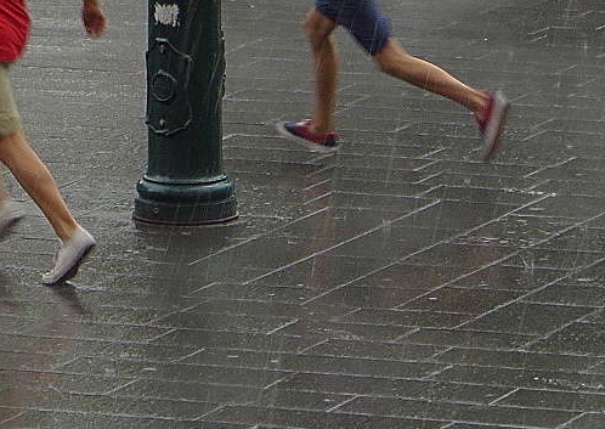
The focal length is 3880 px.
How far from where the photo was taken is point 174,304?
42.5ft

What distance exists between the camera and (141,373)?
11.8 meters

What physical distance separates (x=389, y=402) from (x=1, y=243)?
299 centimetres

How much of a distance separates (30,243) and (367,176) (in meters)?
2.04

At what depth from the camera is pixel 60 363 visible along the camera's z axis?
39.2 feet

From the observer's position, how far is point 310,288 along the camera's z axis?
13.3m

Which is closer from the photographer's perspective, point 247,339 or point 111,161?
point 247,339

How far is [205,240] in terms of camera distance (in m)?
14.3

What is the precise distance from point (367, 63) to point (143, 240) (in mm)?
5319

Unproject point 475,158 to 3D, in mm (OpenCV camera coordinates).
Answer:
(725, -234, 16236)

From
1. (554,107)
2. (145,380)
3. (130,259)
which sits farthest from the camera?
(554,107)

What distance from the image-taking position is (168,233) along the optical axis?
1438cm

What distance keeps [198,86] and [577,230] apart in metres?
1.52

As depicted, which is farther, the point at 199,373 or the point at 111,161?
the point at 111,161

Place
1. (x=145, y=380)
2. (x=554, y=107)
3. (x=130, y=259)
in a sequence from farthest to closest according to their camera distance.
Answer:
1. (x=554, y=107)
2. (x=130, y=259)
3. (x=145, y=380)

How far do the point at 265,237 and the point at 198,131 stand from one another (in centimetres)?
54

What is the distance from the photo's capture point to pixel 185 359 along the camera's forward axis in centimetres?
1203

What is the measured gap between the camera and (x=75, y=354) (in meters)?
12.1

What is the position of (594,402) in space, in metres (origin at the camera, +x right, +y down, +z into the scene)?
(0.87, 0.56, 11.50)

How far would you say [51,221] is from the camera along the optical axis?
43.9ft

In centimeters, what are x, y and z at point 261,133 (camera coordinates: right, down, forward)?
(-18, -35, 1686)

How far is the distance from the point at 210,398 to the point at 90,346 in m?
0.85
